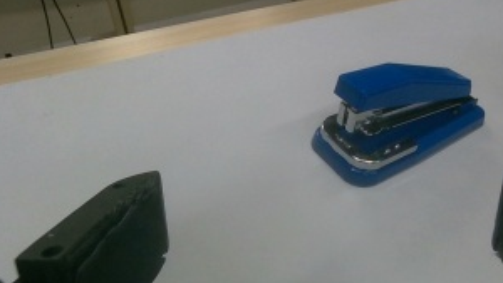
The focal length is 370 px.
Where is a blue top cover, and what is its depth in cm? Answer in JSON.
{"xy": [391, 84], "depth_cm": 20.9}
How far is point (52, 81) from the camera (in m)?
0.29
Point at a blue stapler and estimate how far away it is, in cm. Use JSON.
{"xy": [409, 109], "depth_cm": 24.3}
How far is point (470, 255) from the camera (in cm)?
19.3
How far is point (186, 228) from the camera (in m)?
0.20
